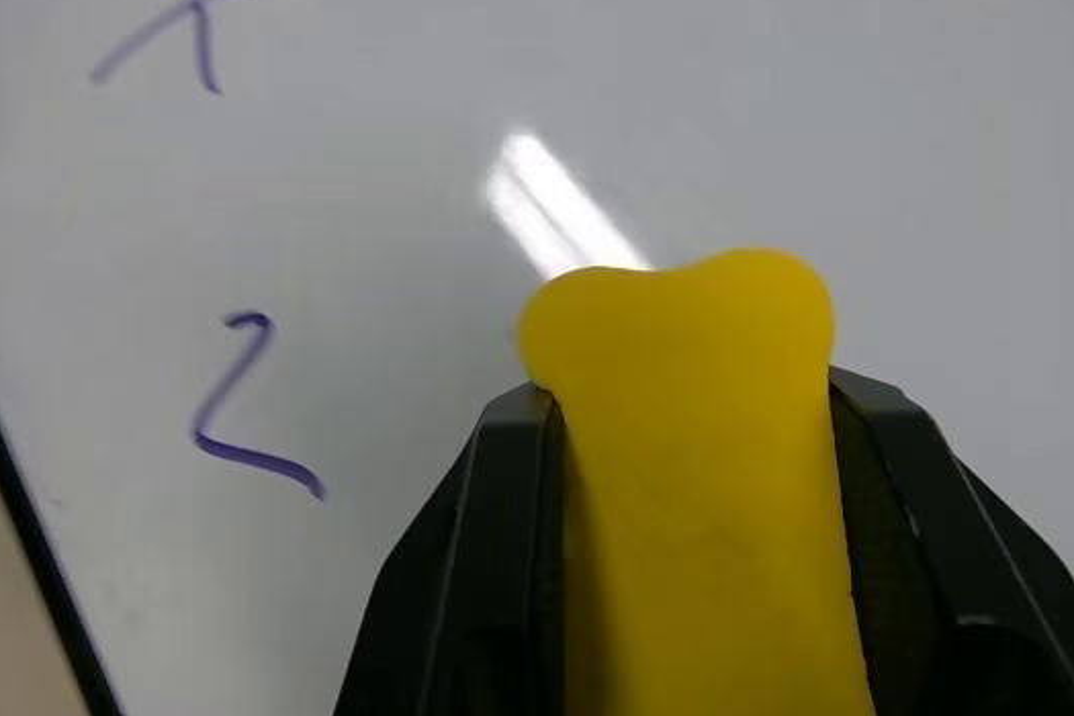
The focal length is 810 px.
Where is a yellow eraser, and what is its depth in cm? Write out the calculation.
Position in the image: (680, 332)
Opposite edges: (587, 557), (843, 528)
Span in the image = √((843 - 587)² + (557 - 528)²) = 258 px
Physical span ≈ 2.7 cm
Distance = focal length × physical span / span in the image = 810 × 2.7 / 258 = 8.5 cm
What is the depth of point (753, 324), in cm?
9.2
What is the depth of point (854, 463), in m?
0.08
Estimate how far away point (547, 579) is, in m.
0.07
